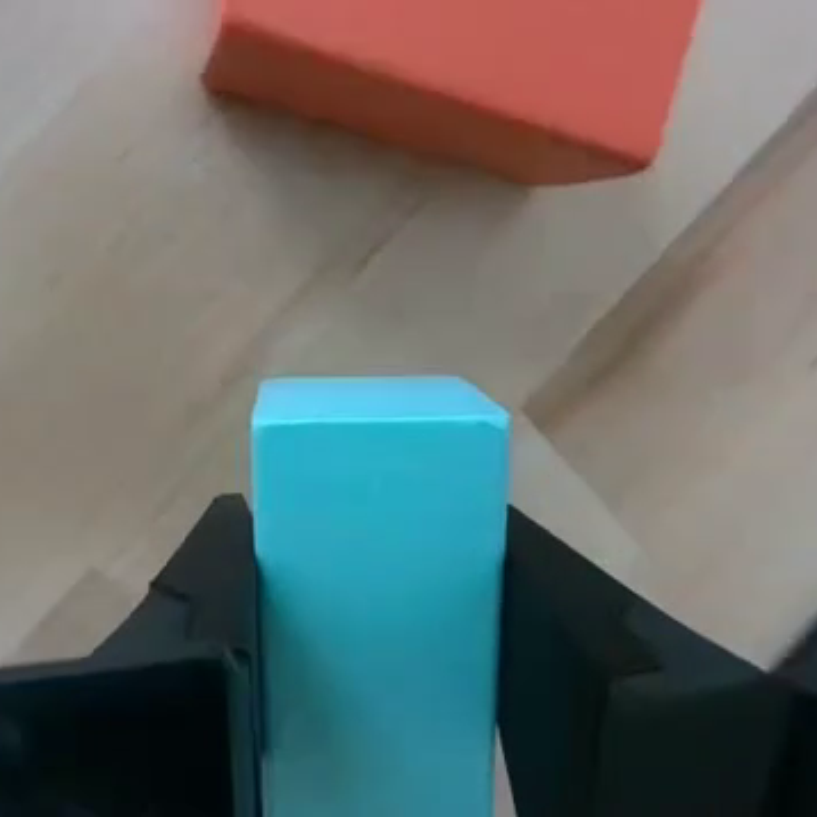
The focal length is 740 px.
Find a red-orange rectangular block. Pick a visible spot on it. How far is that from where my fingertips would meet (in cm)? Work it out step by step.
Where the fingertips would meet: at (404, 546), depth ≈ 11.0 cm
Red-orange rectangular block: at (457, 67), depth ≈ 9.2 cm
Forward = object depth − fingertip depth = 9.2 − 11.0 = -1.8 cm
Right of the fingertips ≈ 0.5 cm
Down from the fingertips ≈ -6.3 cm
Distance = √(forward² + right² + down²) = √((-1.8)² + 0.5² + (-6.3)²) = 6.6 cm
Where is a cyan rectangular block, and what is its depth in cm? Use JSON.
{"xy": [377, 569], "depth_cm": 8.6}
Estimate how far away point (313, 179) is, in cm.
11.9
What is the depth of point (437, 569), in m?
0.09
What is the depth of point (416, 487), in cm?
8.5
